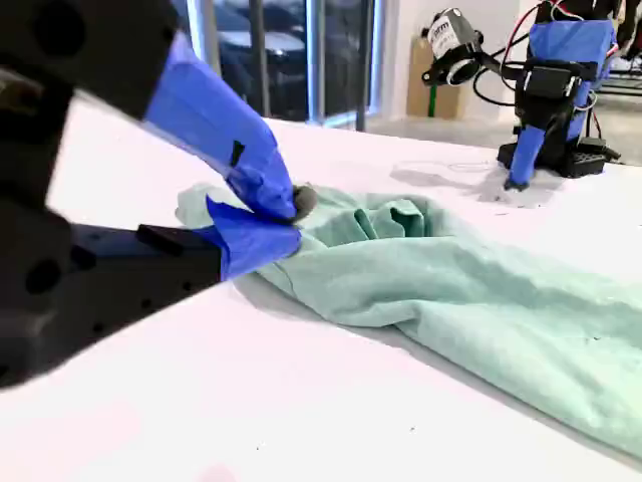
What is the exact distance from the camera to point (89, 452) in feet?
0.51

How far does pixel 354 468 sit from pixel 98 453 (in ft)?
0.29

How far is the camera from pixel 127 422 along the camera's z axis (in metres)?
0.17

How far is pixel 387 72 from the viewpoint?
3298 mm

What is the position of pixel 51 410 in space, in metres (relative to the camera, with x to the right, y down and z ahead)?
(-0.112, 0.075, 0.171)

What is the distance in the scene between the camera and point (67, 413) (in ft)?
0.56

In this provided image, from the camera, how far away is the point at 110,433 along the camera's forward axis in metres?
0.16

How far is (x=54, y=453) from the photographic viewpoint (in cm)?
15.4

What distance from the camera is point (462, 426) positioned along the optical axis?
0.17 meters

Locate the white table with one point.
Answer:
(251, 401)

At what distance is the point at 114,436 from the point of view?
0.528 ft

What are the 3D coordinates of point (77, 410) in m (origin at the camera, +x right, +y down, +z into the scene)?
(-0.102, 0.075, 0.171)
